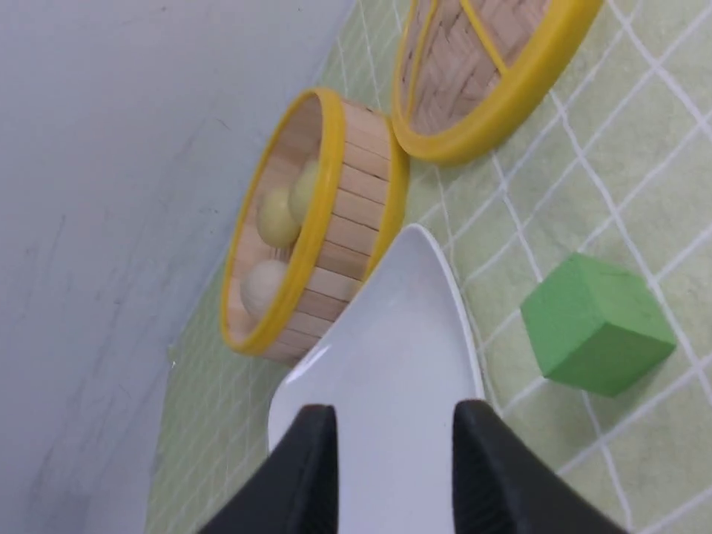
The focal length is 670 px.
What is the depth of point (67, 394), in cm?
107.9
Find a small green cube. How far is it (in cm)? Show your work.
Position in the image: (599, 331)
Opposite edges: (550, 273), (635, 380)
Size in pixels = sqrt((635 - 550)^2 + (380 - 273)^2) = 137 px
Physical size: about 5.0 cm
Distance from the camera = focal length * physical size / size in pixels = 670 * 5.0 / 137 = 24.5 cm
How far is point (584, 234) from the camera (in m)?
0.30
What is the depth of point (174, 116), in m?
0.83
